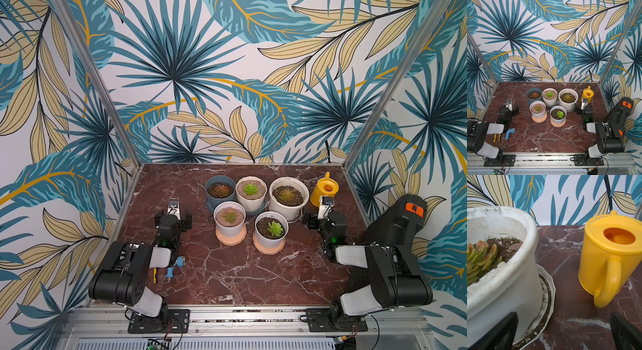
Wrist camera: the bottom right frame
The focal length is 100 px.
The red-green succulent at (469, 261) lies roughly 118 millimeters from the fingertips.
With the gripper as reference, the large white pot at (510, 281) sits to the left.
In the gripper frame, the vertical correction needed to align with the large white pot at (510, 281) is 47 millimeters up.
